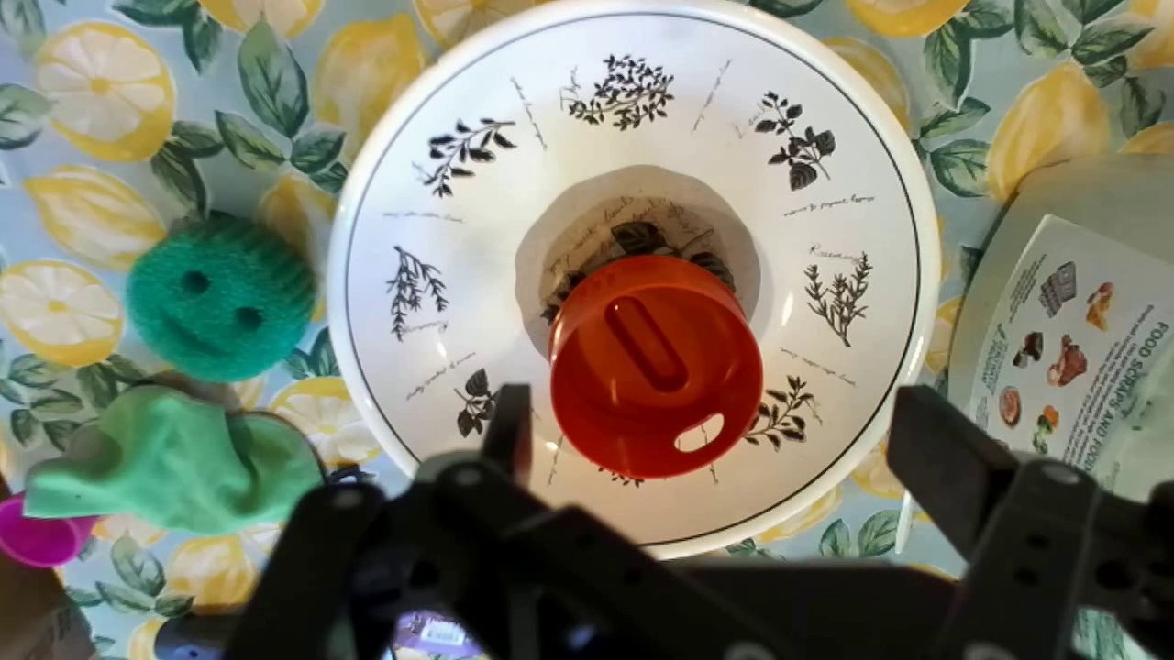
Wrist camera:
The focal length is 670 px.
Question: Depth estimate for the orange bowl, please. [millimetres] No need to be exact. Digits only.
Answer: 431

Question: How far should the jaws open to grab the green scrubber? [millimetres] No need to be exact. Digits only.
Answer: 103

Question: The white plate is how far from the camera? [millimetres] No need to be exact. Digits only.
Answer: 354

